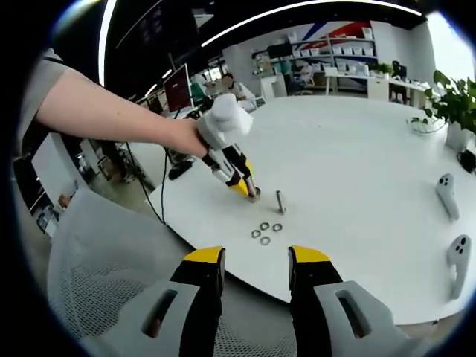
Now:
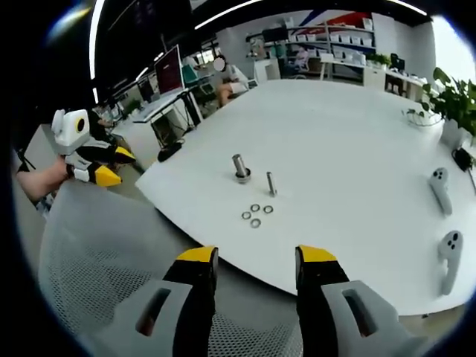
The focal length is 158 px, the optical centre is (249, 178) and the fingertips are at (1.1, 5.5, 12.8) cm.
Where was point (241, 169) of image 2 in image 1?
[251, 188]
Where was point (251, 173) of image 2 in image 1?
[260, 192]
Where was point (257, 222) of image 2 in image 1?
[267, 240]
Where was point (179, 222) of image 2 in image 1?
[190, 240]
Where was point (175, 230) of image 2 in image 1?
[186, 248]
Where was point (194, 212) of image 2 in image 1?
[205, 230]
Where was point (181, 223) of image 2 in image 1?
[192, 240]
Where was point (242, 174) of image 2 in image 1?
[251, 193]
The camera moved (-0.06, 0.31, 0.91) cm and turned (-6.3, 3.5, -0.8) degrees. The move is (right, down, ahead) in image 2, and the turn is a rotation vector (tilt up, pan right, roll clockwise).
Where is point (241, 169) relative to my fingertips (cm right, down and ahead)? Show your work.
Match in image 1: (251, 188)
Lens distortion: small
Corrected for the turn = (251, 188) rotated by (6.3, -3.5, 0.8) degrees = (241, 171)
Parallax in y = 171 − 169 = 2 px, too small to triangulate
Depth ≈ 33.7 cm
Right of the camera = (x − centre x) × depth / focal length = (241 − 249) × 33.7 / 158 = -1.7 cm
Down from the camera = (y − centre y) × depth / focal length = (169 − 178) × 33.7 / 158 = -1.9 cm
Offset = (right, down, depth) − fingertips = (-1.7, -1.9, 33.7) − (1.1, 5.5, 12.8) = (-2.8, -7.4, 20.9) cm
Would the fingertips close on that exact spot? no
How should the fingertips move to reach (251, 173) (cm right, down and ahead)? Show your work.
Match in image 1: (260, 192)
Lens distortion: small
Corrected for the turn = (260, 192) rotated by (6.3, -3.5, 0.8) degrees = (250, 175)
Parallax in y = 175 − 173 = 2 px, too small to triangulate
Depth ≈ 37.5 cm
Right of the camera ≈ 0.3 cm
Down from the camera ≈ -1.2 cm
Offset = (right, down, depth) − fingertips = (0.3, -1.2, 37.5) − (1.1, 5.5, 12.8) = (-0.8, -6.7, 24.7) cm
Would the fingertips close on that exact spot? no
